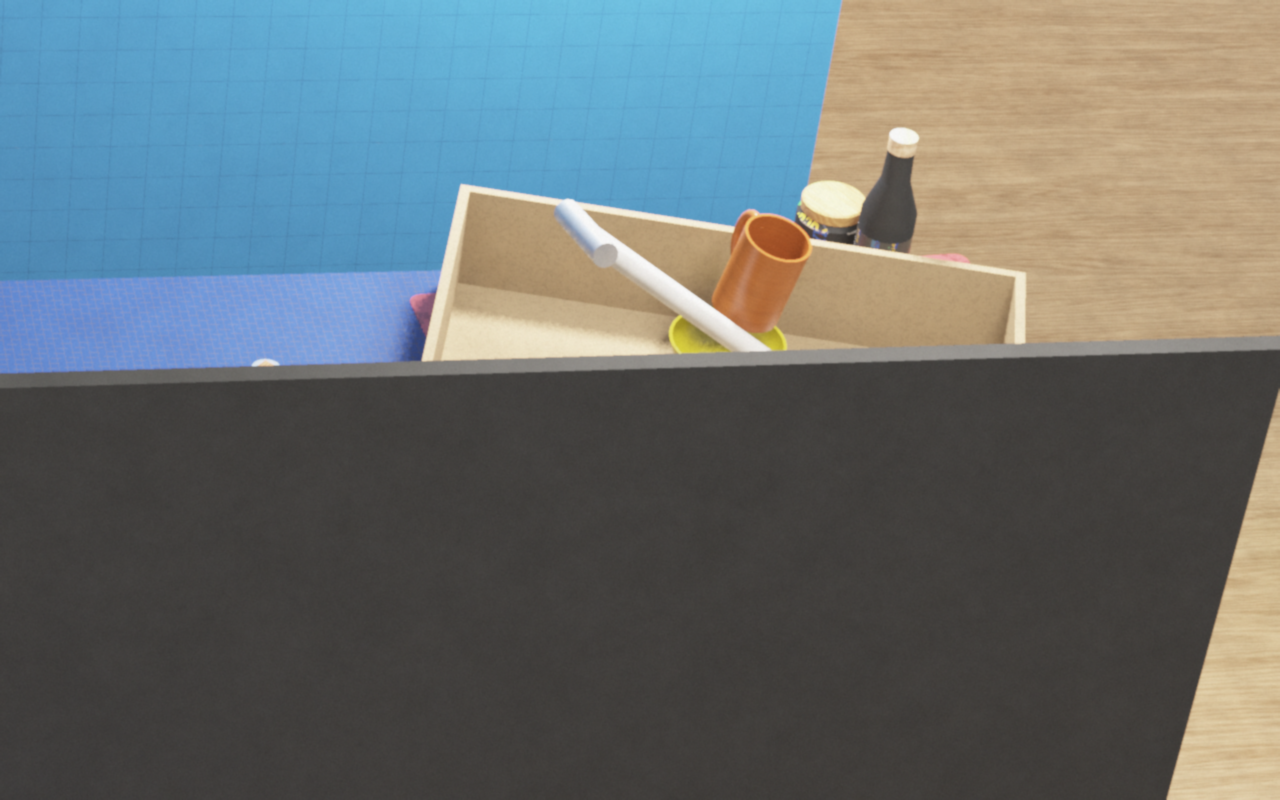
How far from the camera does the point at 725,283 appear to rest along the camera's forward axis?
4.173 meters

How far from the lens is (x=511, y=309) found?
4306mm

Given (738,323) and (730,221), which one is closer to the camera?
(738,323)

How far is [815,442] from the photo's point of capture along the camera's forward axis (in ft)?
11.344

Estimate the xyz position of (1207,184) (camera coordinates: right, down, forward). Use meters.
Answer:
(0.901, -0.342, 6.465)

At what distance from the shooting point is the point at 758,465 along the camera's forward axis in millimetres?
3458

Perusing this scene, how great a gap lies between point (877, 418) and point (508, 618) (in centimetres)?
36.1

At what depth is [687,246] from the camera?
4282 mm

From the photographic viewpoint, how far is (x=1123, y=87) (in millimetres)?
6678

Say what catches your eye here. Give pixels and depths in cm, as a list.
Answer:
- mug [761, 270]: 413.3 cm

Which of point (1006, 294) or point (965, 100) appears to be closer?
point (1006, 294)

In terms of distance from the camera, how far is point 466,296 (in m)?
4.315

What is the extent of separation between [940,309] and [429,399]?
1088mm

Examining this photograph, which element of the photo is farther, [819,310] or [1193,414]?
[819,310]

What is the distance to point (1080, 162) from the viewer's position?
646.9 centimetres

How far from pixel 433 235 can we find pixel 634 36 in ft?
1.115

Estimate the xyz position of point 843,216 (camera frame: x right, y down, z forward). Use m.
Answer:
(0.217, -0.196, 4.347)

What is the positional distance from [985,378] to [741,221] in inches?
31.17
